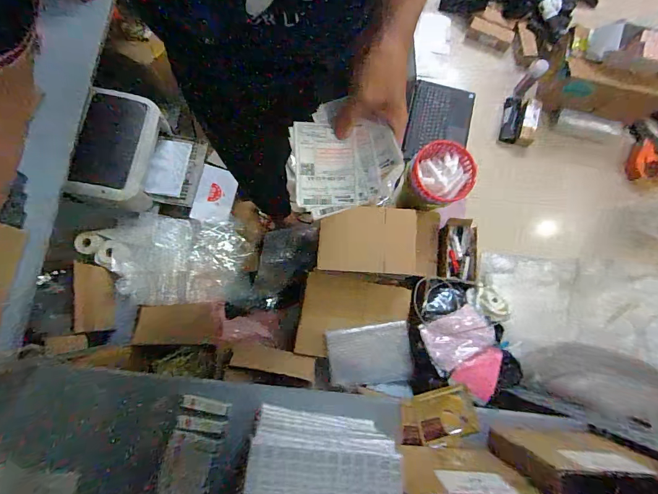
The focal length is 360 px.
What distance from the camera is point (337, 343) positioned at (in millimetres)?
1183

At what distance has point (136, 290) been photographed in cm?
119.7

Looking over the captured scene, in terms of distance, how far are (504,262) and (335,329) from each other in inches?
29.66

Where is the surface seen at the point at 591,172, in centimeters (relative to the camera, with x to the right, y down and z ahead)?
(120.0, -34.3, 164.8)

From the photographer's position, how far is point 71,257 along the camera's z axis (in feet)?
3.67

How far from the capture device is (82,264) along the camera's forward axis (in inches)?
44.51

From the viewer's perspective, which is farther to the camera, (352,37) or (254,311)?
(254,311)

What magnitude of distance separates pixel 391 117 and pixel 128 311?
1.11m

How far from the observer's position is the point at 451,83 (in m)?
1.67

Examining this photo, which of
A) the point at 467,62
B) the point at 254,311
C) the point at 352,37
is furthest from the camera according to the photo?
the point at 467,62

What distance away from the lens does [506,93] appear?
5.177 feet

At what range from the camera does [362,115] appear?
0.42 meters

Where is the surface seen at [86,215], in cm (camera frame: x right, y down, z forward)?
(-78.3, -10.2, 116.1)

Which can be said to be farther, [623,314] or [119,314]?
[623,314]

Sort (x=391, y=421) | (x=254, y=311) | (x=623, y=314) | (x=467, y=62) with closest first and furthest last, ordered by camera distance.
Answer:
1. (x=391, y=421)
2. (x=254, y=311)
3. (x=623, y=314)
4. (x=467, y=62)

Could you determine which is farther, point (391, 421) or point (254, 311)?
point (254, 311)

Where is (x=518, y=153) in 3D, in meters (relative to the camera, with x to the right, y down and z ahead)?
(0.840, -0.417, 1.591)

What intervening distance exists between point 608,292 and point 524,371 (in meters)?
0.68

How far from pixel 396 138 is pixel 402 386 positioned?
89.8 cm

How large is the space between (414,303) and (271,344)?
485mm

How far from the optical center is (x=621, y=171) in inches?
62.13

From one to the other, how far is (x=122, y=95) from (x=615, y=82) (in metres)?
1.79

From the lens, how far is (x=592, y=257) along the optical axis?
5.090 ft
